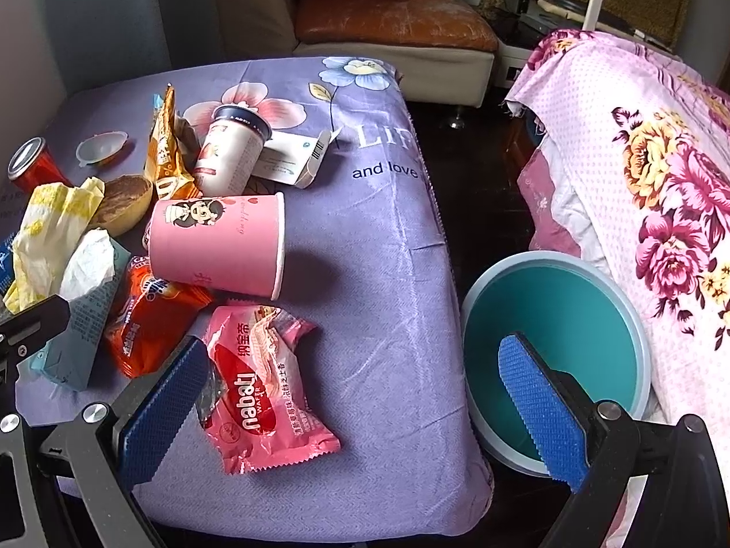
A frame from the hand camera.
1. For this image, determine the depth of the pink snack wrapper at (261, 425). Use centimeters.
17.9 cm
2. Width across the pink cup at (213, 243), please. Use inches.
2.2 in
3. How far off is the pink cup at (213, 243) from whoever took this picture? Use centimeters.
19.8 cm
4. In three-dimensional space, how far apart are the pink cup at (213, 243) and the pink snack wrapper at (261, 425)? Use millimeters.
110 mm
